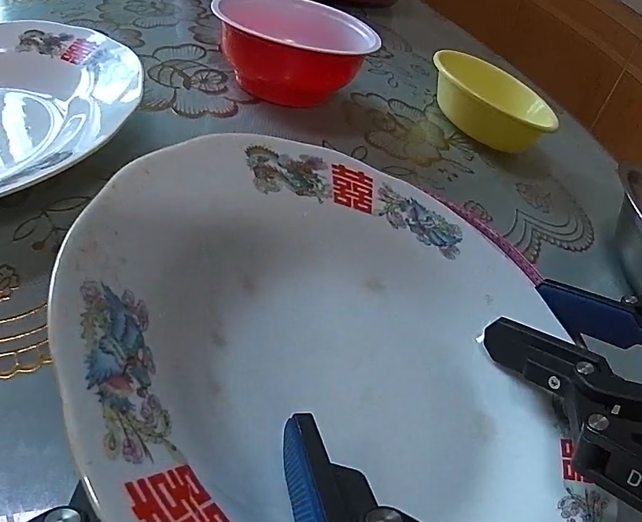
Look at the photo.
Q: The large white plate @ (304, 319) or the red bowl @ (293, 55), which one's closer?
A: the large white plate
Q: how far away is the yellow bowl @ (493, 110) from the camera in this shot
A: 33.7 cm
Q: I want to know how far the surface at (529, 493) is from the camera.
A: 14.7 cm
